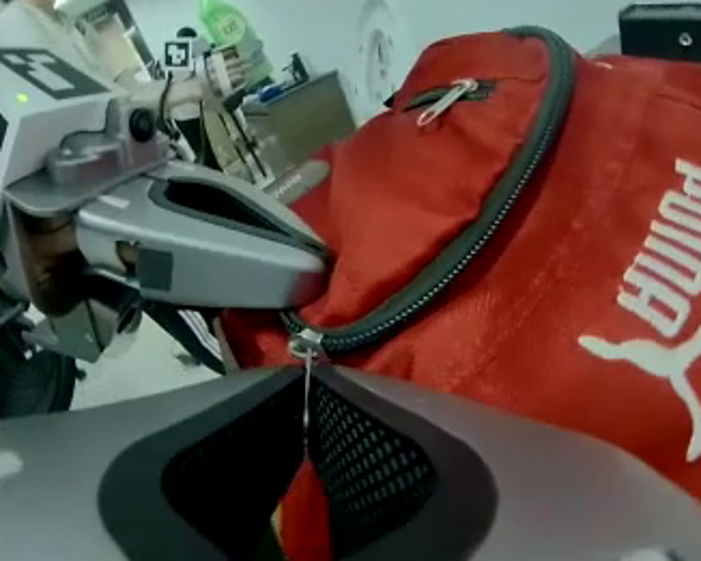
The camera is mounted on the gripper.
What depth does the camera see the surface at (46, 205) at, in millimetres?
about 82 mm
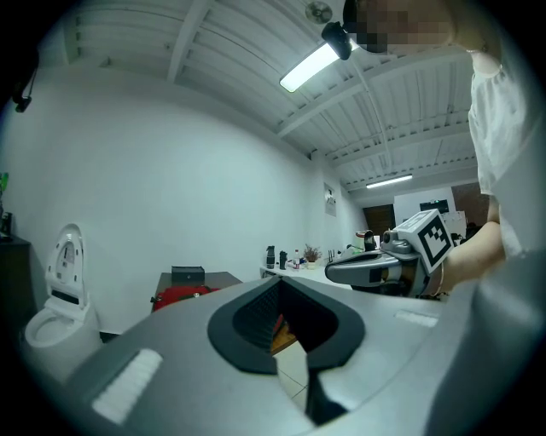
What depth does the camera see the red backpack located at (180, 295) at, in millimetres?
about 345 mm
